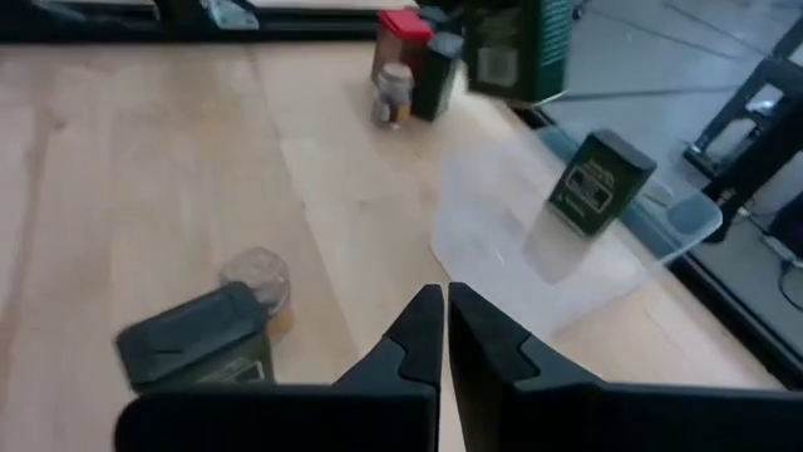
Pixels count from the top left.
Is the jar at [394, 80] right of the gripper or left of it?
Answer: left
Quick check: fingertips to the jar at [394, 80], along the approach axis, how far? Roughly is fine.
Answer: 35 cm
